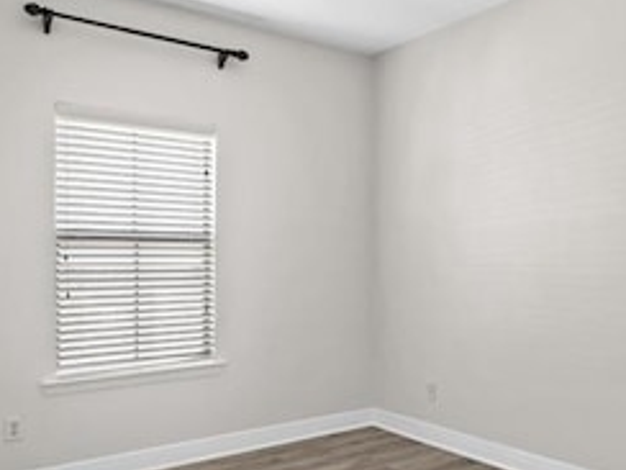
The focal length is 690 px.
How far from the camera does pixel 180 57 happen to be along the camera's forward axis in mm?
4416

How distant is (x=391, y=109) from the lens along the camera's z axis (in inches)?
198

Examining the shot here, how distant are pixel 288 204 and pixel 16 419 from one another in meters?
2.02

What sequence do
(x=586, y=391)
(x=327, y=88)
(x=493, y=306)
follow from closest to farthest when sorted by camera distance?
(x=586, y=391) < (x=493, y=306) < (x=327, y=88)

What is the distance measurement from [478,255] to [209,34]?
2.18 m

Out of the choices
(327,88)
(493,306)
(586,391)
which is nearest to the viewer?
(586,391)

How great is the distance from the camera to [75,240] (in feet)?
13.5

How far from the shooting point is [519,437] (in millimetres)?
3898

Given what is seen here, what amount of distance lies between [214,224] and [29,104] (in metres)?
1.22

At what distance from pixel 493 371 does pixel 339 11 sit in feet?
7.86

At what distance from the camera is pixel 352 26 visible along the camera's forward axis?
457cm

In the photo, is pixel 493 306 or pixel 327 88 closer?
pixel 493 306

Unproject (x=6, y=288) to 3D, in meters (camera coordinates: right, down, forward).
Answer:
(-1.54, 0.28, 3.91)

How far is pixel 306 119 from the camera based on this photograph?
490 cm

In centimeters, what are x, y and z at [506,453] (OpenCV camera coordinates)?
(117, 129, 397)

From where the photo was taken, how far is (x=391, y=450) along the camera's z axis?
4.41 m

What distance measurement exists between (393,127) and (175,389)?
2.30 m

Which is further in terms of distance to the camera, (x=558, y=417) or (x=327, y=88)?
(x=327, y=88)

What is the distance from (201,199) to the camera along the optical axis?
4541 mm

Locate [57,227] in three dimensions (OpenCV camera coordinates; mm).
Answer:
(-1342, -41, 4064)

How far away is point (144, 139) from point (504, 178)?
2159 mm

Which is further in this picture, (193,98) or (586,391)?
(193,98)

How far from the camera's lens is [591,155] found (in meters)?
3.48
